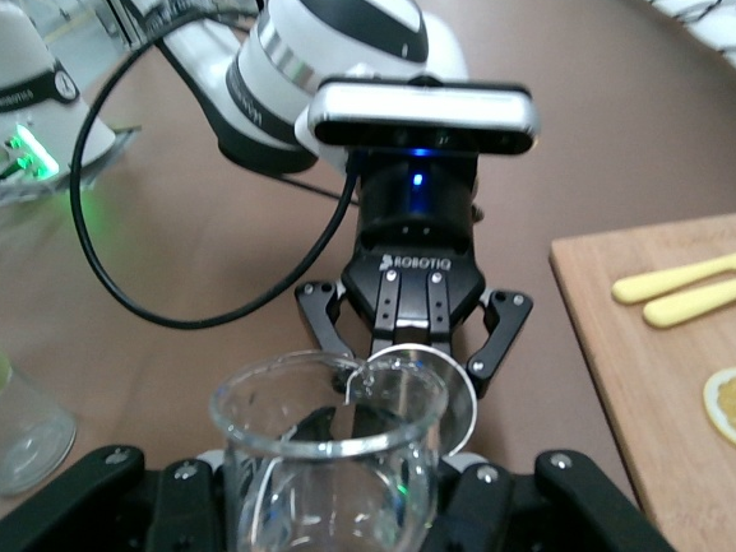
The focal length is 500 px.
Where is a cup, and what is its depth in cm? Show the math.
Pixel: (332, 462)
Endpoints: (225, 451), (436, 451)
Apparent size = 436 - 225 = 211 px
Physical size ≈ 5.1 cm
Distance = focal length · physical size / apparent size = 500 · 5.1 / 211 = 12.1 cm
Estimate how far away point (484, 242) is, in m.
0.486
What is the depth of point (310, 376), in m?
0.175
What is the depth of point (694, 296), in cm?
36.1
